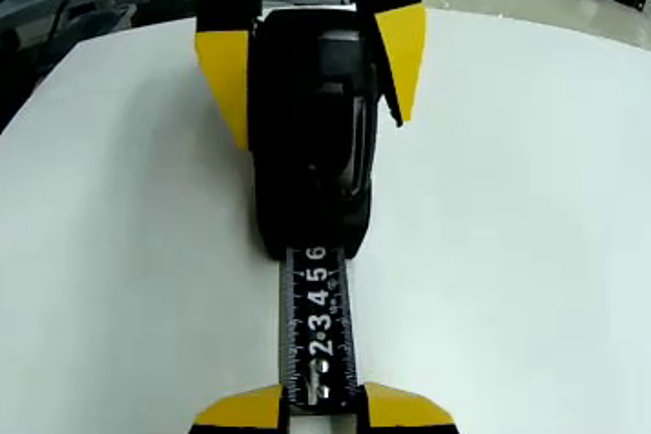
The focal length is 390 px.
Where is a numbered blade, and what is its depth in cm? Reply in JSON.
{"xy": [320, 383], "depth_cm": 11.6}
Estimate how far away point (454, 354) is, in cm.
13.7
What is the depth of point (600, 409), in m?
0.115
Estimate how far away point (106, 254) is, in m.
0.166
